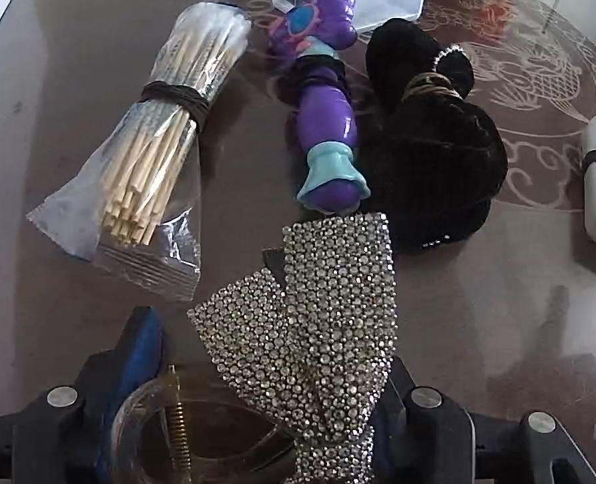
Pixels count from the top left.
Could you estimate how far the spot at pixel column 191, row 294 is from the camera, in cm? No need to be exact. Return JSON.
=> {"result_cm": 13}
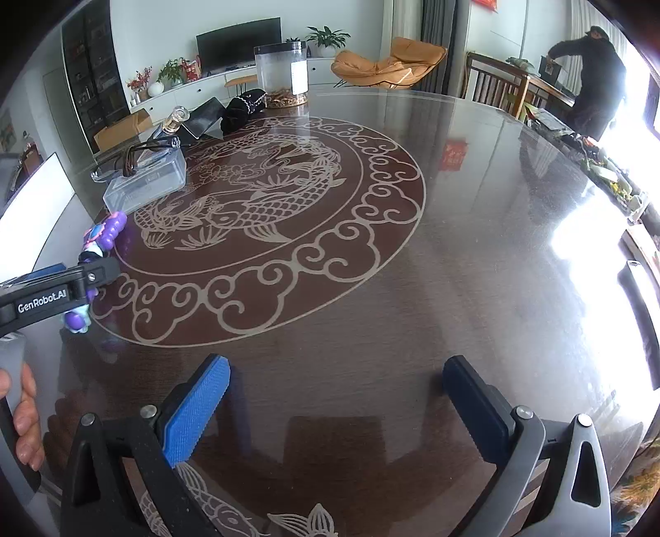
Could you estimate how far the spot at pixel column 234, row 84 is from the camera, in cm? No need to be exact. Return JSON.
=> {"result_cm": 168}
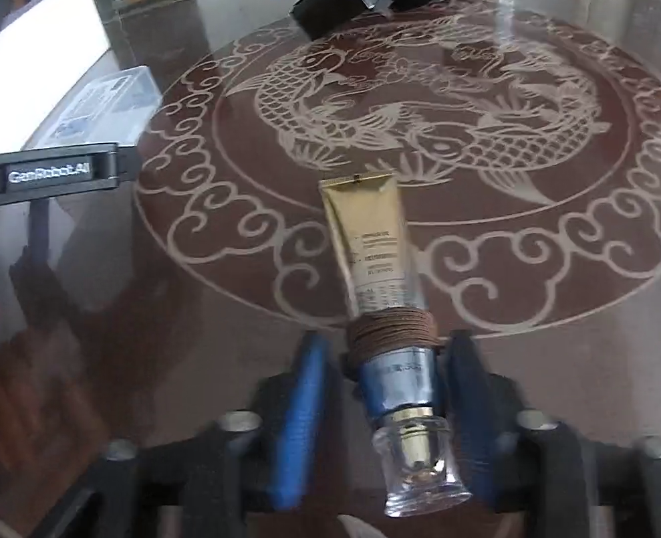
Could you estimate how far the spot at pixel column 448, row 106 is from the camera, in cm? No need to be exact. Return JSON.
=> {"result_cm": 20}
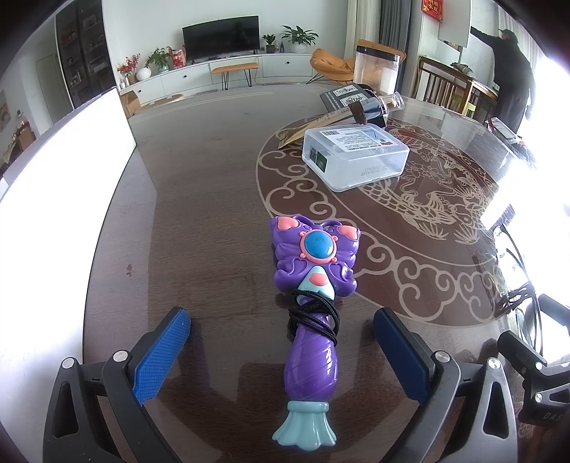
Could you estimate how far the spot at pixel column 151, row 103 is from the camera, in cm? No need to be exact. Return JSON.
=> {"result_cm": 190}
